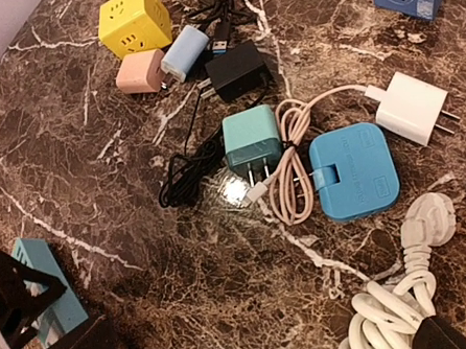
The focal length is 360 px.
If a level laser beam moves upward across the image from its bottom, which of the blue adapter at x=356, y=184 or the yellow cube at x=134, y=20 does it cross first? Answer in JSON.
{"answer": "the blue adapter"}
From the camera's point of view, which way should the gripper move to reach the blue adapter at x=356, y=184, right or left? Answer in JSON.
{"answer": "right"}
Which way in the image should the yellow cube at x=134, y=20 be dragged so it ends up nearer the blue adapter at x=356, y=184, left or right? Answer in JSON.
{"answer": "right"}
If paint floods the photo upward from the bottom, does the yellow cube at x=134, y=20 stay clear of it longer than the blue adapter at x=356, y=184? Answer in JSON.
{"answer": "yes"}
